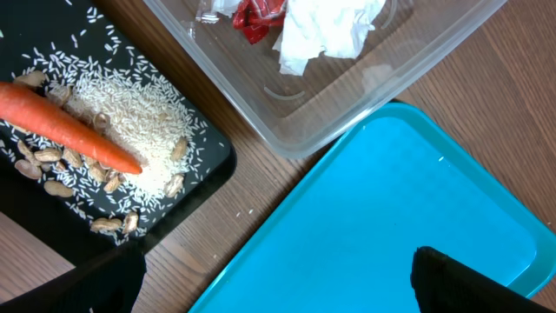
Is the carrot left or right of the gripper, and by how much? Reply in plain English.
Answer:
For the carrot: 8 inches to the left.
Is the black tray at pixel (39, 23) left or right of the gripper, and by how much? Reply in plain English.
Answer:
For the black tray: 8 inches to the left.
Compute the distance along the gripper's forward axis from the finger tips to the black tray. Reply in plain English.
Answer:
Looks like 8 inches.
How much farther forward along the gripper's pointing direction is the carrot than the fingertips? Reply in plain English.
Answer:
Looks like 6 inches.
